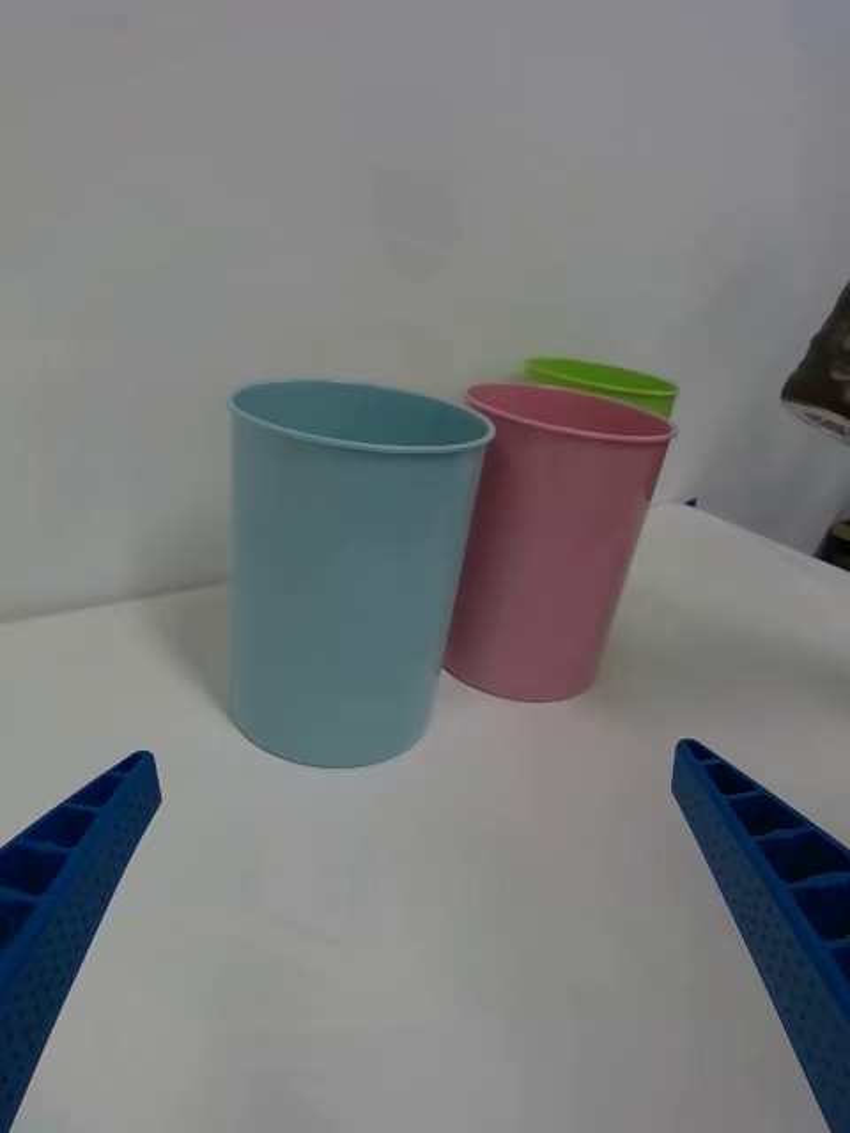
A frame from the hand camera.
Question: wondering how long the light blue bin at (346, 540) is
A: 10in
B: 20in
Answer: A: 10in

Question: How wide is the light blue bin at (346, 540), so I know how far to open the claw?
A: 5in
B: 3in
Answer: A: 5in

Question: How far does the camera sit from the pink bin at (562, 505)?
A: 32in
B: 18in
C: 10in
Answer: B: 18in

